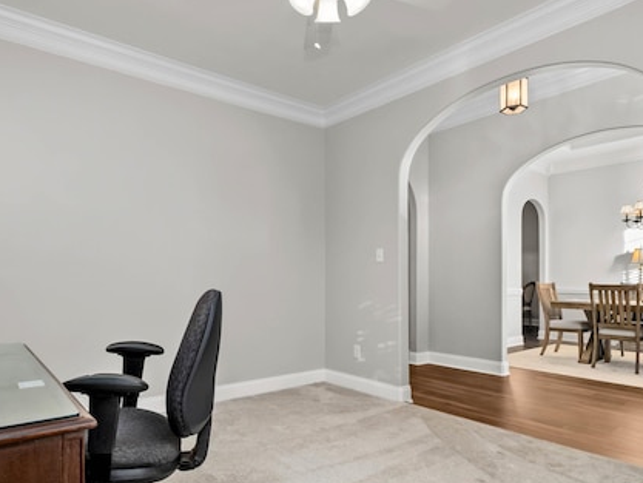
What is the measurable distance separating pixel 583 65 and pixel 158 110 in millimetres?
2929

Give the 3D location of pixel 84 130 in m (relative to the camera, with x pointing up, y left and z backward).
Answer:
(0.76, 1.64, -3.21)

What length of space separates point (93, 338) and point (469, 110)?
431 cm

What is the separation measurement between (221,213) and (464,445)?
8.31 feet

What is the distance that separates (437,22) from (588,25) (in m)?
0.88

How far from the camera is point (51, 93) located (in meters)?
3.10

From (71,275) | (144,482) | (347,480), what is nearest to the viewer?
(144,482)

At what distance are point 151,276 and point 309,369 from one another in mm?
1753

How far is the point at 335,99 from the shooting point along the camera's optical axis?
171 inches

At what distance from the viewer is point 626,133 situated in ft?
20.7

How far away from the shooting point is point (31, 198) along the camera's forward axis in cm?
296

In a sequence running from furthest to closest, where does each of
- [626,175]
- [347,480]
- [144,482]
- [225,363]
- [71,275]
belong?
[626,175], [225,363], [71,275], [347,480], [144,482]

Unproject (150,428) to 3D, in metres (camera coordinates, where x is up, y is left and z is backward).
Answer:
(-0.67, 0.62, -1.60)

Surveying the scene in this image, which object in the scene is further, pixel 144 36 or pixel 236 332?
pixel 236 332

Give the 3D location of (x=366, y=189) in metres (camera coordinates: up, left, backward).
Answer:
(0.46, -0.40, -4.19)

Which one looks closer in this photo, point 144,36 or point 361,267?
point 144,36

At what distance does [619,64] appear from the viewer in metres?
2.69

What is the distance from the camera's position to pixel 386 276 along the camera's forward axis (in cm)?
394

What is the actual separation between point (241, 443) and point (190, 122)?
8.12 ft

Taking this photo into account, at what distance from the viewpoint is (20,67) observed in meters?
2.99

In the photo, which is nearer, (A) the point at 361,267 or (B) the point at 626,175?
(A) the point at 361,267

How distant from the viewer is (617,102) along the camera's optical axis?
422cm

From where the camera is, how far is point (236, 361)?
3.83 metres
